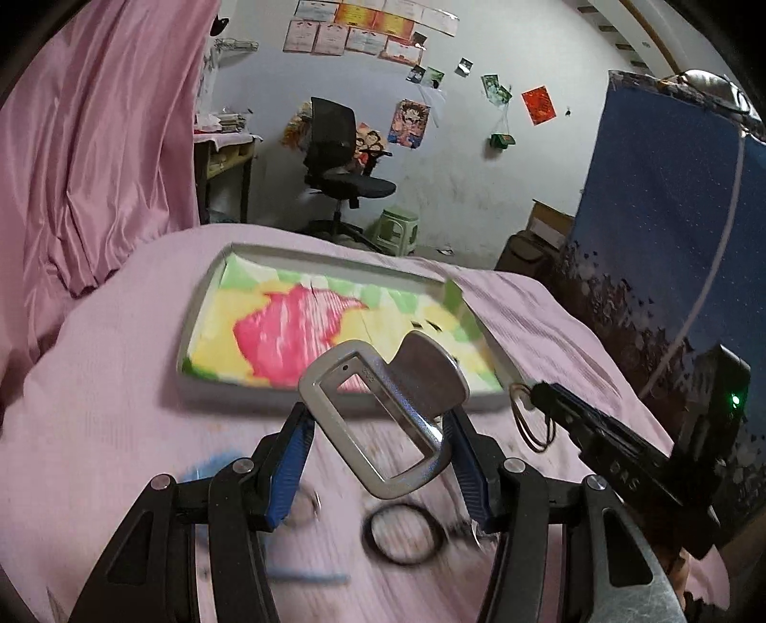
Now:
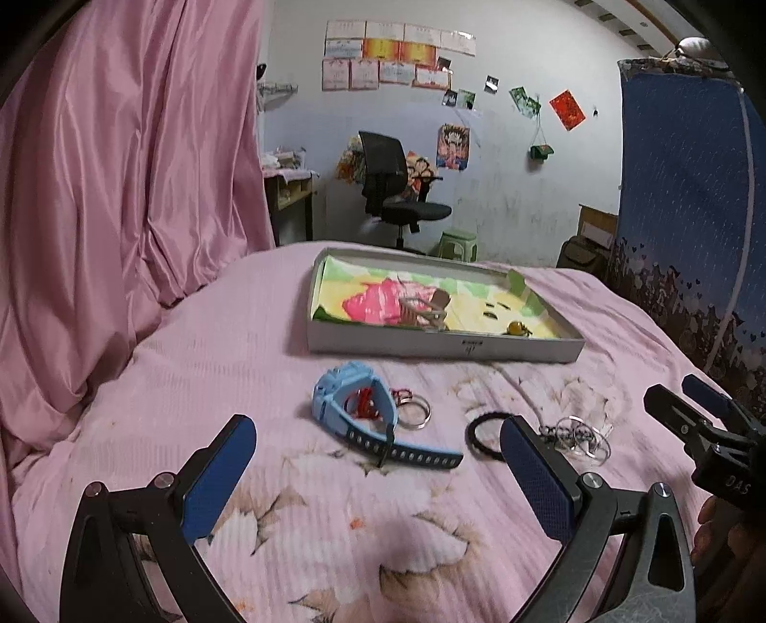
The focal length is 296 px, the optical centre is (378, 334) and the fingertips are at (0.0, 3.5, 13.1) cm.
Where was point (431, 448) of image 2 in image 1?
[311, 571]
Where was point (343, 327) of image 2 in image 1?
[215, 386]
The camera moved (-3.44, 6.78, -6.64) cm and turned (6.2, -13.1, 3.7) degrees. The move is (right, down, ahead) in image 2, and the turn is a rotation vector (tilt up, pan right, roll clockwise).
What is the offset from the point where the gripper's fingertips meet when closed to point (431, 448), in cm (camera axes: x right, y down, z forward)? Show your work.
Match in image 1: (311, 571)
Lens distortion: too large to triangulate
Depth by eye ≈ 17.0 cm
Right of the camera ≈ 3.3 cm
Down from the camera ≈ 7.0 cm
From the fingertips = (right, down, depth) − fingertips = (3.3, 7.0, 17.0) − (0.0, 3.5, 13.1) = (3.3, 3.5, 3.9) cm
If I closed now, would that point be between the fingertips? no
